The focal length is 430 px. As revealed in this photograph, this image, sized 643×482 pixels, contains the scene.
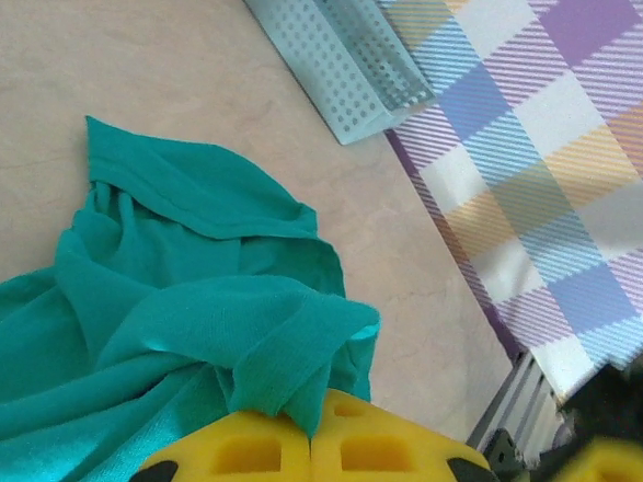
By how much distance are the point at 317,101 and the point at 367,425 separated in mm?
553

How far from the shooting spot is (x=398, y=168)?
26.81 inches

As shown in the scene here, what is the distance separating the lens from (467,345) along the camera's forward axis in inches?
22.95

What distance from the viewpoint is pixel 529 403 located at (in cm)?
63.1

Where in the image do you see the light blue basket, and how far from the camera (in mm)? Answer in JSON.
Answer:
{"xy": [341, 58], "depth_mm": 535}

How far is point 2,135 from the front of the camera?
28.4cm

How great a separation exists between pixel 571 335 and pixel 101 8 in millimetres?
753

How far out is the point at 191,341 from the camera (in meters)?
0.106

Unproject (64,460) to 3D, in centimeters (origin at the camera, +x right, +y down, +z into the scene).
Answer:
(-8.6, 7.4, 13.8)

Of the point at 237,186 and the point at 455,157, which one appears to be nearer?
the point at 237,186

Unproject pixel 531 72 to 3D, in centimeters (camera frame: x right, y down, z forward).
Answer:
(30.6, -24.5, 63.8)

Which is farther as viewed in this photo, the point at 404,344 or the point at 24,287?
the point at 404,344

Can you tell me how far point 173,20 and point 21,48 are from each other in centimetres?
18.4

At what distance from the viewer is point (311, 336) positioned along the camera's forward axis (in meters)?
0.081

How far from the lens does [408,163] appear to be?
0.770 metres

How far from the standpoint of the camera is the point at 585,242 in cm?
64.0

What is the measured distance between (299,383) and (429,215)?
637 millimetres

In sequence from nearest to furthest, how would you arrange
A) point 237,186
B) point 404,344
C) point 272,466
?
point 272,466, point 237,186, point 404,344
